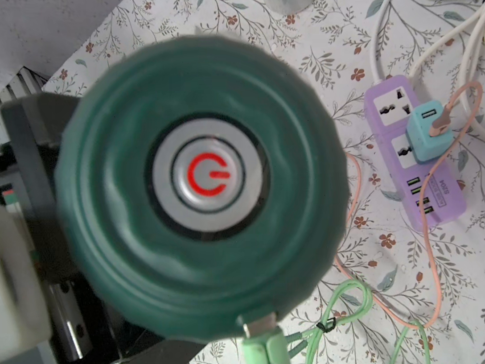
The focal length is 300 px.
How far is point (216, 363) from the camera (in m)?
0.37
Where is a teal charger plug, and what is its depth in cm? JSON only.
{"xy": [430, 136], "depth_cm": 27.0}
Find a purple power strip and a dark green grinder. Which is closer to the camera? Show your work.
Purple power strip: at (392, 102), depth ≈ 33.0 cm
Dark green grinder: at (201, 184), depth ≈ 7.4 cm
Comparison: 7.4 < 33.0
Closer to the camera: dark green grinder
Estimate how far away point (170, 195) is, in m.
0.07
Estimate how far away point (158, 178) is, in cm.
7.2
